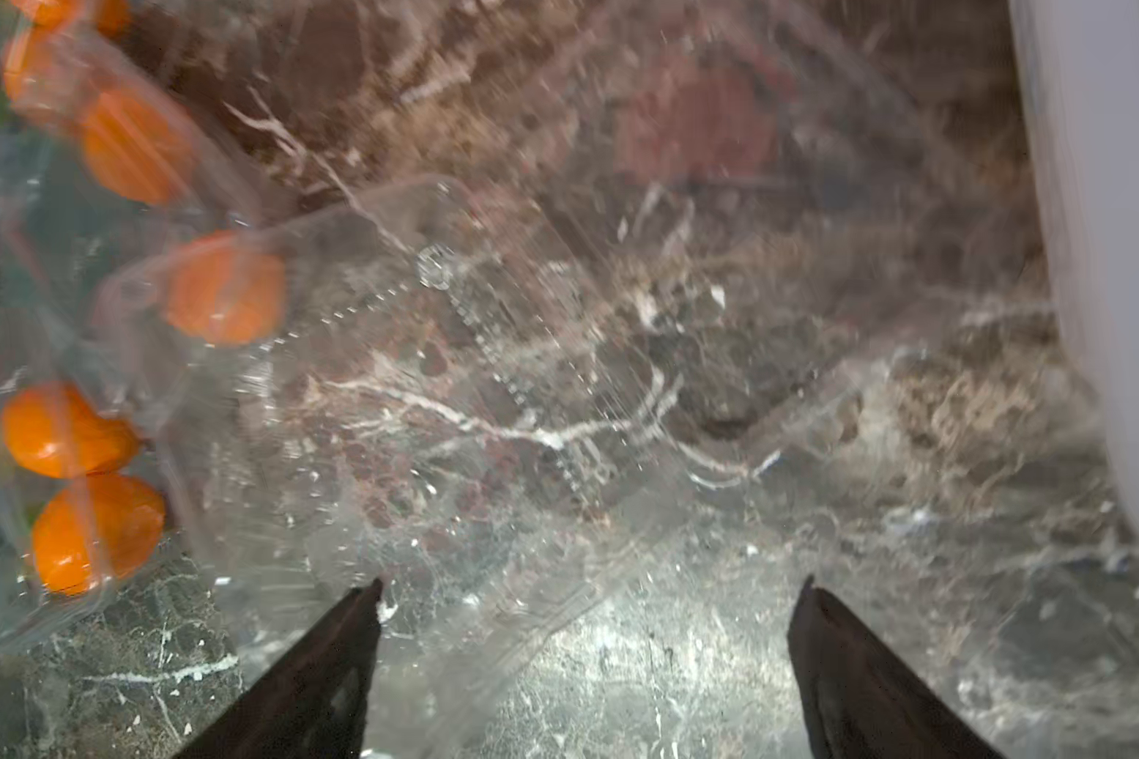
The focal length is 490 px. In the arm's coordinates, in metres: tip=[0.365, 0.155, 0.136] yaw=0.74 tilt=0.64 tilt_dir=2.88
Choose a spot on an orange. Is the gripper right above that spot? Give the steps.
Orange: pixel (103, 519)
Going straight down, the gripper lands at: (690, 479)
Offset right in the image ≈ -0.315 m
Offset up in the image ≈ -0.038 m
Image right, in the arm's axes = (cos(yaw), sin(yaw)) = (cos(0.74), sin(0.74)) = (0.738, 0.674)
Image up, in the arm's axes = (-sin(yaw), cos(yaw)) = (-0.674, 0.738)
Move = offset right × image right + offset up × image up = -0.315 × (0.738, 0.674) + (-0.038) × (-0.674, 0.738) = (-0.207, -0.240) m
Target = tip + move = (0.365, 0.155) + (-0.207, -0.240) = (0.158, -0.085) m
Length of the move = √((-0.207)² + (-0.240)²) = 0.317 m
Lined up (within 0.02 m)? 0.317 ≥ 0.02, so no
